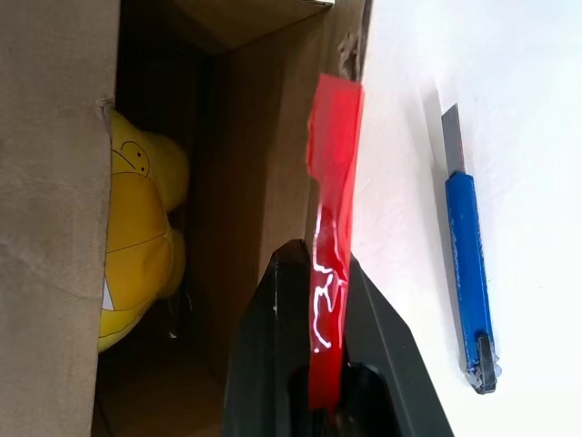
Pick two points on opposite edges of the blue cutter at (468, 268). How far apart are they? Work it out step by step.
True size ≈ 15.0 cm
Edges: (446, 113), (486, 393)
Apparent size = √((486 - 446)² + (393 - 113)²) = 283 px
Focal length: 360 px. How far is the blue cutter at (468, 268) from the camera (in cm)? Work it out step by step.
Depth = focal length × true size / apparent size = 360 × 15.0 / 283 = 19.1 cm
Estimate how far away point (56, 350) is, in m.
0.067
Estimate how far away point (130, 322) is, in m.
0.114
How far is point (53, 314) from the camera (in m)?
0.066
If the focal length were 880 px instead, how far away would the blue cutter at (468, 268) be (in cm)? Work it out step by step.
Depth = focal length × true size / apparent size = 880 × 15.0 / 283 = 46.6 cm
